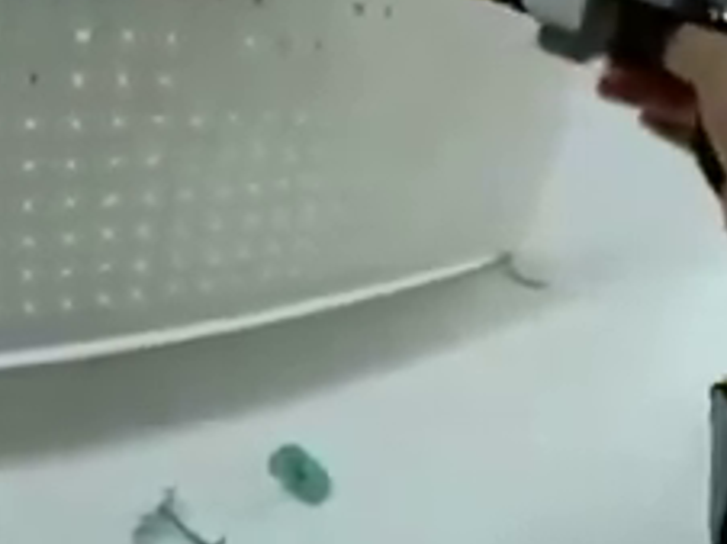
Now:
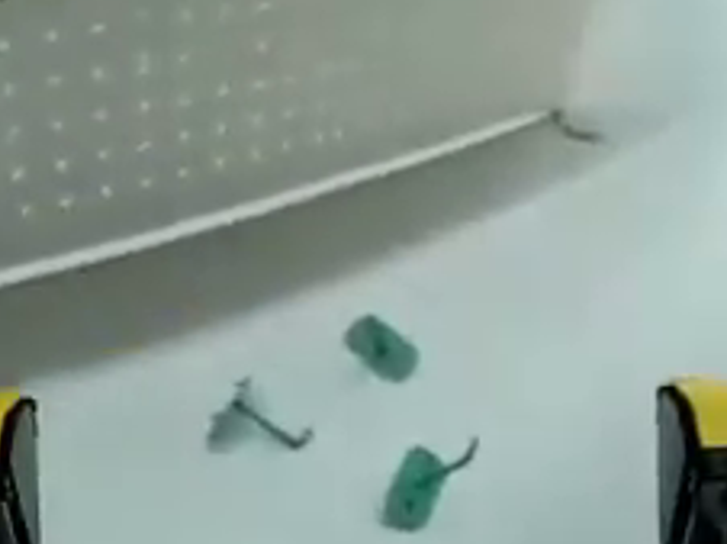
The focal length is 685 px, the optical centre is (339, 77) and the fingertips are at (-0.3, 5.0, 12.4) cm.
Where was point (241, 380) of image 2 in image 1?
[168, 487]
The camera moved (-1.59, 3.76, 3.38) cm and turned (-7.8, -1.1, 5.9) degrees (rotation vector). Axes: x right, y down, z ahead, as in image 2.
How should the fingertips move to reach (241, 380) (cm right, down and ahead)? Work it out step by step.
In image 1: (168, 487)
Lens distortion: too large to triangulate
Depth by eye ≈ 32.4 cm
Right of the camera ≈ -5.0 cm
Down from the camera ≈ 15.5 cm
From the fingertips = (right, down, depth) − fingertips = (-5.0, 15.5, 32.4) − (-0.3, 5.0, 12.4) = (-4.7, 10.5, 20.0) cm
If I closed now, would that point be between the fingertips? no
